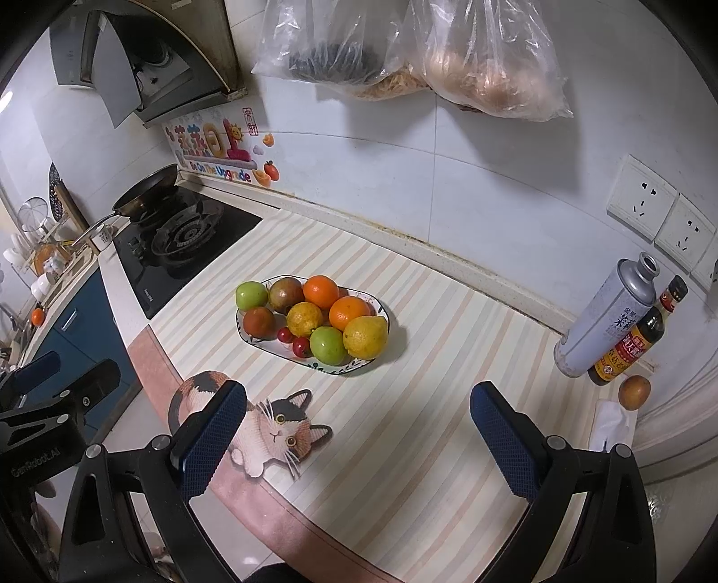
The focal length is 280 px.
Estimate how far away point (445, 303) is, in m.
0.486
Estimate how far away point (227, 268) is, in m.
0.602
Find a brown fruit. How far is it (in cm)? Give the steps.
Location: (258, 322)
Edge pixels: (258, 306), (258, 337)
Span in pixels = 337 - 306 = 31 px
True span ≈ 5.1 cm
Distance from the camera = focal length * true span / span in pixels = 280 * 5.1 / 31 = 46.1 cm
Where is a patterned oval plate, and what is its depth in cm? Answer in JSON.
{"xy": [273, 347], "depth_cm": 44.5}
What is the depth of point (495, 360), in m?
0.408
